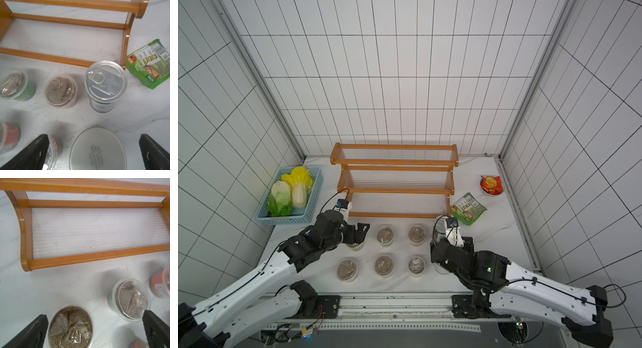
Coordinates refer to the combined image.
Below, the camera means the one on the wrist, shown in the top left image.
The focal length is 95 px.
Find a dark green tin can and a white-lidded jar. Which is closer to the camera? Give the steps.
Dark green tin can: at (105, 82), depth ≈ 16.3 cm
White-lidded jar: at (98, 150), depth ≈ 13.6 cm
Depths: 13.6 < 16.3
Closer to the camera: white-lidded jar
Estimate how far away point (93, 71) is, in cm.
17.0
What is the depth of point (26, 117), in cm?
26.5
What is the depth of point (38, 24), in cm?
40.8
